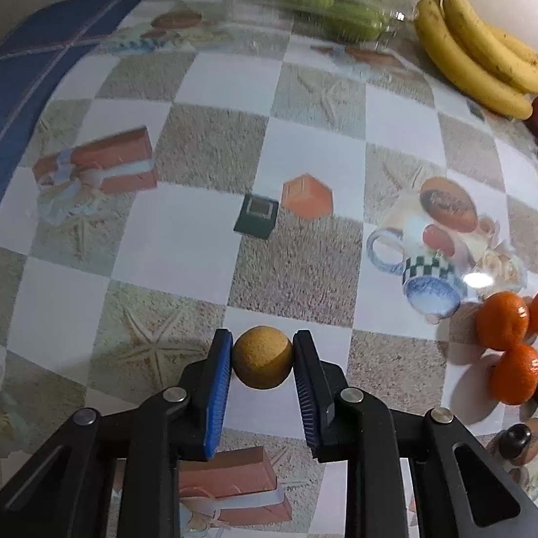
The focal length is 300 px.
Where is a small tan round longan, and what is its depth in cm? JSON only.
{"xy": [261, 364], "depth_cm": 9.9}
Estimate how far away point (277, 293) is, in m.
0.153
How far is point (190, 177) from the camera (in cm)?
16.8
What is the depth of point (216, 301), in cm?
15.0
